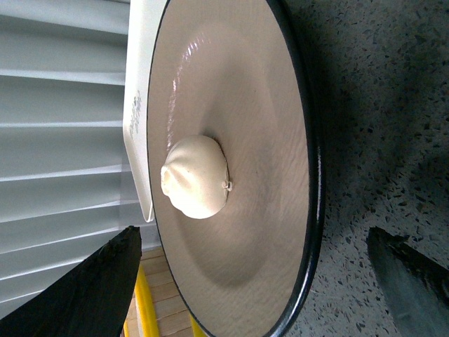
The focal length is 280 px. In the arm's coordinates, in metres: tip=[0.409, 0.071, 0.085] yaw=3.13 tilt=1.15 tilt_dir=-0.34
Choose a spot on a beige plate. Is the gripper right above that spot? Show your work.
Beige plate: at (223, 81)
Spot straight below the gripper: (360, 211)
Offset right in the image ≈ -0.093 m
Offset up in the image ≈ 0.061 m
Image right, in the arm's axes = (cos(yaw), sin(yaw)) = (cos(3.13), sin(3.13)) = (-1.000, 0.012)
Image up, in the arm's axes = (-sin(yaw), cos(yaw)) = (-0.012, -1.000)
Move = offset right * image right + offset up * image up = -0.093 * (-1.000, 0.012) + 0.061 * (-0.012, -1.000) = (0.092, -0.062) m
Goal = tip + move = (0.409, 0.071) + (0.092, -0.062) = (0.501, 0.009) m
Distance to move = sqrt(0.092^2 + (-0.062)^2) = 0.111 m
Lined up (within 0.02 m)? 0.111 >= 0.02, so no
